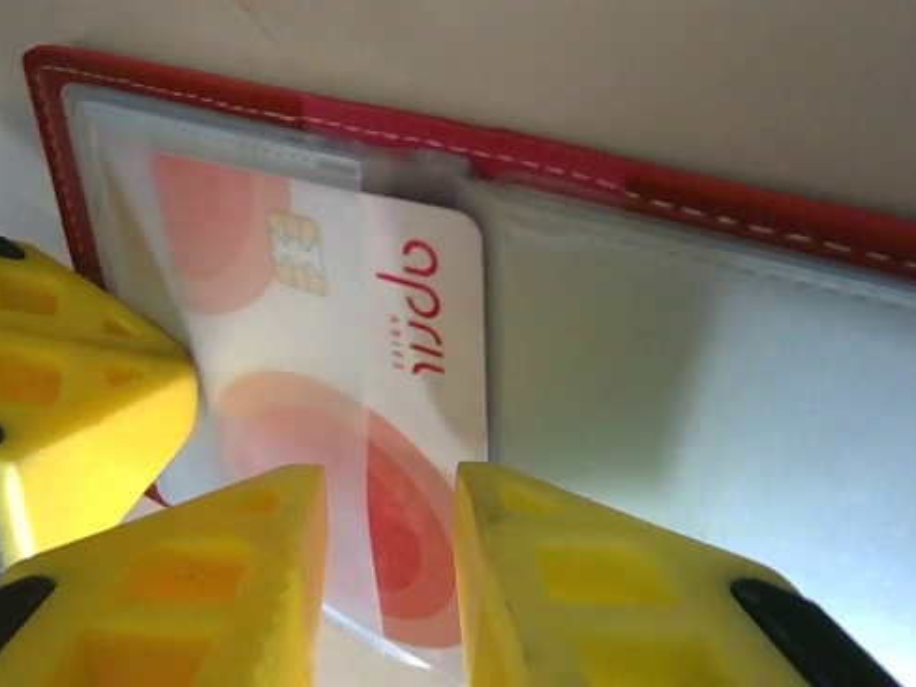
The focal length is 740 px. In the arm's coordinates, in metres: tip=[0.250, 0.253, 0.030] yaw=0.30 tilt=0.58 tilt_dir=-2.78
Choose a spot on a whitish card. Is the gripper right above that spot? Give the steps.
Whitish card: at (350, 331)
Spot straight below the gripper: (439, 442)
Offset right in the image ≈ -0.015 m
Offset up in the image ≈ 0.014 m
Image right, in the arm's axes = (cos(yaw), sin(yaw)) = (cos(0.30), sin(0.30)) = (0.955, 0.296)
Image up, in the arm's axes = (-sin(yaw), cos(yaw)) = (-0.296, 0.955)
Move = offset right * image right + offset up * image up = -0.015 * (0.955, 0.296) + 0.014 * (-0.296, 0.955) = (-0.018, 0.009) m
Goal = tip + move = (0.250, 0.253) + (-0.018, 0.009) = (0.232, 0.262) m
Length of the move = sqrt((-0.018)^2 + 0.009^2) = 0.02012 m
Lined up (within 0.02 m)? 0.02012 >= 0.02, so no
